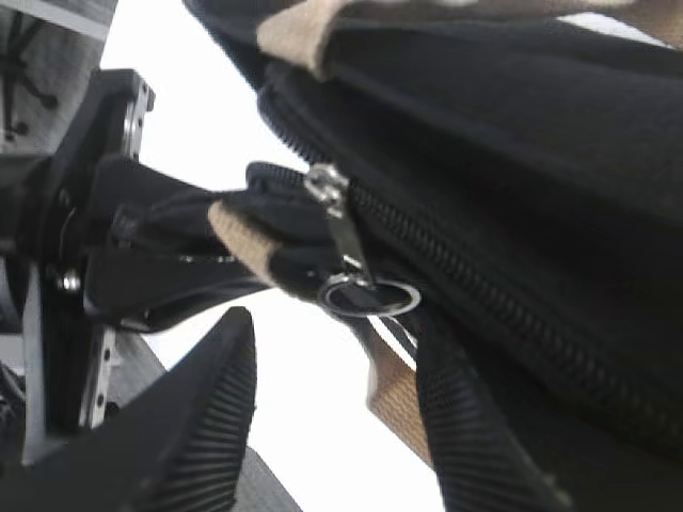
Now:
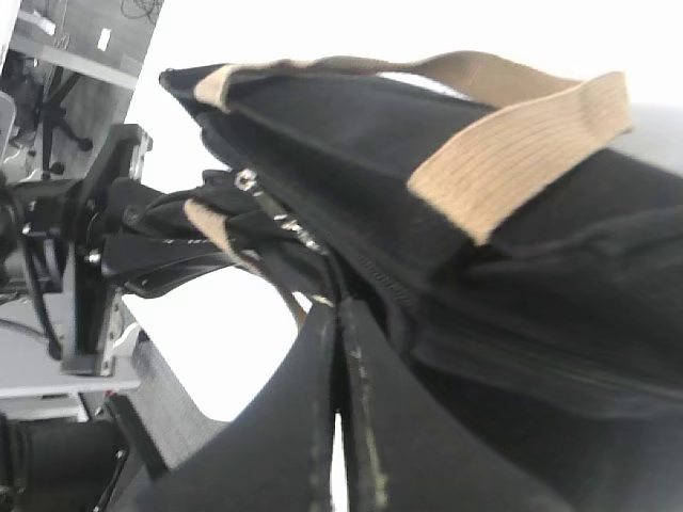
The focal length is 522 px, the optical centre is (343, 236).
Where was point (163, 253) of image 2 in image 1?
[175, 278]
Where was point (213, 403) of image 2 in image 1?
hidden
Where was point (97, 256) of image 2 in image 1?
[76, 281]
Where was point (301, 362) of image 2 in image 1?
on the gripper
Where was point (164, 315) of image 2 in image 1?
hidden
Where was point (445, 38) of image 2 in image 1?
out of view
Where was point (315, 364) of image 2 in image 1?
on the gripper
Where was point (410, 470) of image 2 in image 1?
on the gripper
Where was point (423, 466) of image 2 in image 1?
on the gripper
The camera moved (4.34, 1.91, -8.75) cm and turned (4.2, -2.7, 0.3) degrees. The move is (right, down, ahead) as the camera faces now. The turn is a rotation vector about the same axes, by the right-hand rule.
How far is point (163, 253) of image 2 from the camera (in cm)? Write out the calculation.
Match in image 1: (175, 278)
Lens distortion: small
With the camera's turn undone = (175, 278) rotated by (-4.2, 2.7, -0.3) degrees = (201, 317)
Parallax in y = 317 − 253 = 64 px
Pixels from centre = 317 − 236 = 81 px
Depth = (focal length × move down − pixels from centre × move ahead) ÷ parallax = (522 × 1.91 − 81 × (-8.75)) ÷ 64 = (997.02 − (-708.75)) ÷ 64 = 1705.77 ÷ 64 = 26.7 cm
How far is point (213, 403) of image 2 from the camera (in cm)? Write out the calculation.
Match in image 1: hidden, so can't triangulate
Estimated depth ≈ 49.3 cm
